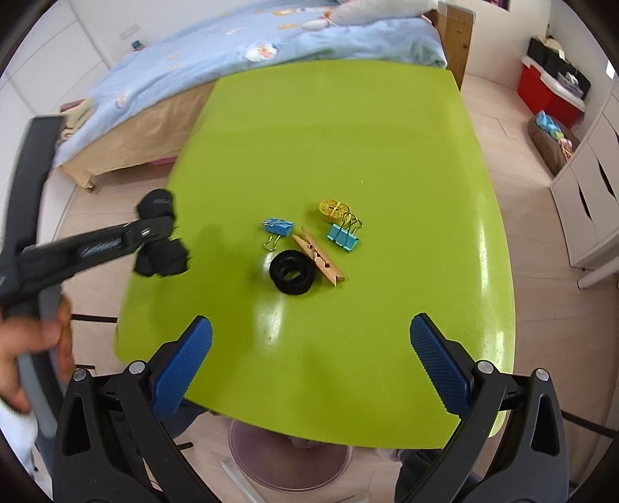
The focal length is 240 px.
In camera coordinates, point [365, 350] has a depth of 0.175 meters.
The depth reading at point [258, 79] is 0.370 meters.
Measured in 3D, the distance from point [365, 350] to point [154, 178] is 1.140 meters.
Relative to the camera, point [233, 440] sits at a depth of 0.296 meters.
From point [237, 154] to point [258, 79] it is 0.226 meters.
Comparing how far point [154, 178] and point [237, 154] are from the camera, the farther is point [154, 178].
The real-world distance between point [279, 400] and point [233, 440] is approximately 0.258 meters.
